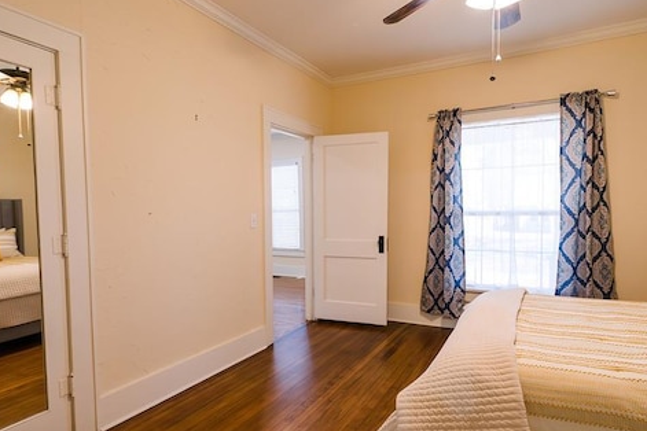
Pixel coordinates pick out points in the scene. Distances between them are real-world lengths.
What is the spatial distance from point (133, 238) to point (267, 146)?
1.54 m

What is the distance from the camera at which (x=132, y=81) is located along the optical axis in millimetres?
2437

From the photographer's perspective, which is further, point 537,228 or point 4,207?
point 537,228

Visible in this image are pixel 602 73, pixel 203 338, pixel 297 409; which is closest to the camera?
pixel 297 409

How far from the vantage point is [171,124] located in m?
2.68

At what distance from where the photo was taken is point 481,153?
13.3 ft

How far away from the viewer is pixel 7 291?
77.3 inches

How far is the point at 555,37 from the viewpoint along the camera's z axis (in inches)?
145

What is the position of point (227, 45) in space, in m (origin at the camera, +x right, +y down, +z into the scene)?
(-0.75, -1.31, 3.20)

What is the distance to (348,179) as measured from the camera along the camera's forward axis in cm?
433

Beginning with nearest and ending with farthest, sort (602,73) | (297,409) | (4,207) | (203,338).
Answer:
1. (4,207)
2. (297,409)
3. (203,338)
4. (602,73)

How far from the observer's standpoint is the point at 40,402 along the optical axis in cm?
195

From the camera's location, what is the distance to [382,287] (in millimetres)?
4187

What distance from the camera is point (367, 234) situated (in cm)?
423

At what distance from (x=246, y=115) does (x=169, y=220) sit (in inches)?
46.9

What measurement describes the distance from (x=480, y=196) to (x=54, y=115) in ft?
11.7

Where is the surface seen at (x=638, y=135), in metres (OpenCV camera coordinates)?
(2.63, -0.66, 3.47)

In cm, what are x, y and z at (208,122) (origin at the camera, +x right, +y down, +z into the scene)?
(-85, -67, 299)

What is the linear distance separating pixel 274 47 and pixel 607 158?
10.1ft

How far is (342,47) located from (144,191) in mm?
2314

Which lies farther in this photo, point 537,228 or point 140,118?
point 537,228

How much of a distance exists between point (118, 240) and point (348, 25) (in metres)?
2.42

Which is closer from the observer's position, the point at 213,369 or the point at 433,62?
the point at 213,369
